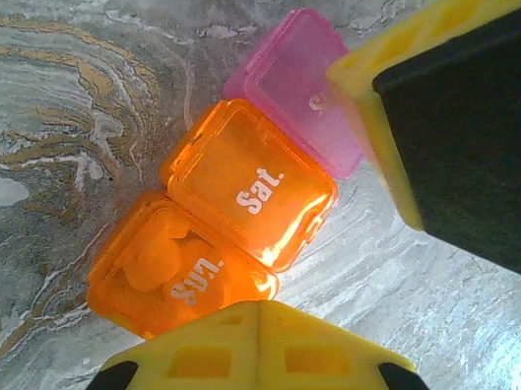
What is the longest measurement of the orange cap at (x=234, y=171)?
Approximately 4.0 centimetres.
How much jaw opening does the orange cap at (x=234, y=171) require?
Approximately 2.8 centimetres.
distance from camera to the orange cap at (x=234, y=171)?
Approximately 9.0 centimetres.
